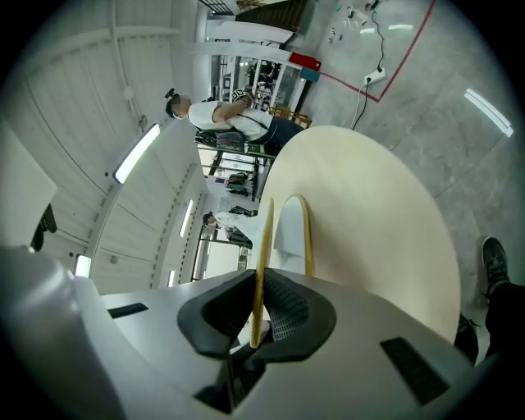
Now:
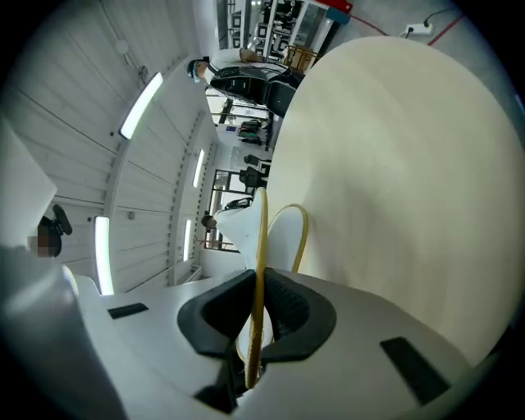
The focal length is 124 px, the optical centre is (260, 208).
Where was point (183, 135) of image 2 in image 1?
[174, 185]
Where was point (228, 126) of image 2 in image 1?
[217, 178]
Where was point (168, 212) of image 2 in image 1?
[152, 260]
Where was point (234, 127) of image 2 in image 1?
[222, 179]
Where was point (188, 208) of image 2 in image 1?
[172, 258]
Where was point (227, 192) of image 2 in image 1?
[214, 242]
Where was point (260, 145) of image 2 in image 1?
[247, 196]
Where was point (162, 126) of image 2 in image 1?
[154, 174]
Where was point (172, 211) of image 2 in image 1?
[156, 260]
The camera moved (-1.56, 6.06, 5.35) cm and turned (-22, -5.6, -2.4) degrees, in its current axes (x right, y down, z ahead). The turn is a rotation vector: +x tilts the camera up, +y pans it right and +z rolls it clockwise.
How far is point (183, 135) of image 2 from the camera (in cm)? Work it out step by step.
Match in image 1: (174, 185)
Lens distortion: too large to triangulate
Depth by eye: about 280.6 cm
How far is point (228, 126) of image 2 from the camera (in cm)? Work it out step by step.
Match in image 1: (217, 178)
Lens distortion: too large to triangulate
Depth by eye: about 516.4 cm
